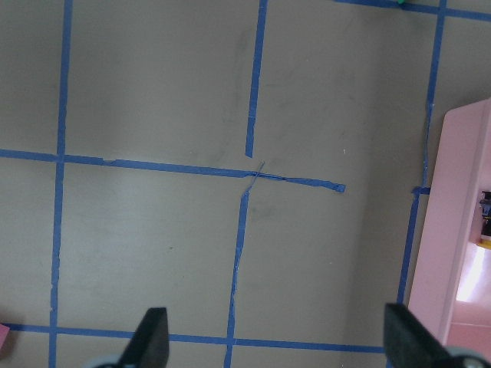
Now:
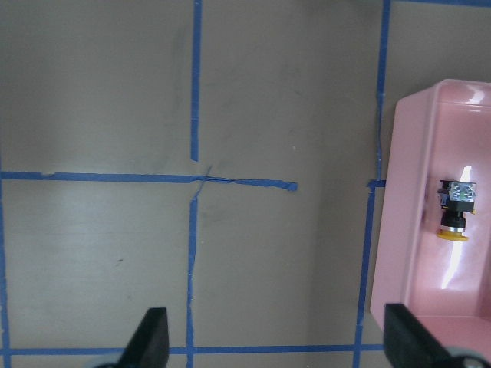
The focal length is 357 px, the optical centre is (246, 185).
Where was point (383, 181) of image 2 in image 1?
[427, 188]
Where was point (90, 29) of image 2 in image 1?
[161, 26]
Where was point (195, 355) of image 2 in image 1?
[234, 346]
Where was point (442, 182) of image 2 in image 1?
[484, 193]
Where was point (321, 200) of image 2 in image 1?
[367, 203]
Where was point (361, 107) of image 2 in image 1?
[411, 116]
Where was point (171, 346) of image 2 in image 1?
[212, 335]
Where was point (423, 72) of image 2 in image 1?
[472, 86]
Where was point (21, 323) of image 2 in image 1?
[69, 303]
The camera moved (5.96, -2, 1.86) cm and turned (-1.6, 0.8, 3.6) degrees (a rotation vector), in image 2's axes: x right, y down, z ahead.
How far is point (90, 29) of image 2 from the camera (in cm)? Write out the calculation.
Match in image 1: (161, 26)
Lens distortion: small
Without the rotation = (161, 26) rotated by (1.6, -0.8, -3.6) degrees = (144, 19)
Disparity in x = 144 − 90 = 54 px
Pixels from centre = 144 − 246 = -102 px
Depth = (focal length × move right − pixels from centre × move ahead) / disparity = (357 × 5.96 − (-102) × 1.86) / 54 = (2127.72 − (-189.72)) / 54 = 2317.44 / 54 = 42.9 cm
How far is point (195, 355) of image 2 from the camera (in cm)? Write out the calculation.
Match in image 1: (234, 346)
Lens distortion: small
Without the rotation = (234, 346) rotated by (1.6, -0.8, -3.6) degrees = (239, 335)
Disparity in x = 239 − 195 = 44 px
Pixels from centre = 239 − 246 = -7 px
Depth = (focal length × move right − pixels from centre × move ahead) / disparity = (357 × 5.96 − (-7) × 1.86) / 44 = (2127.72 − (-13.02)) / 44 = 2140.74 / 44 = 48.7 cm
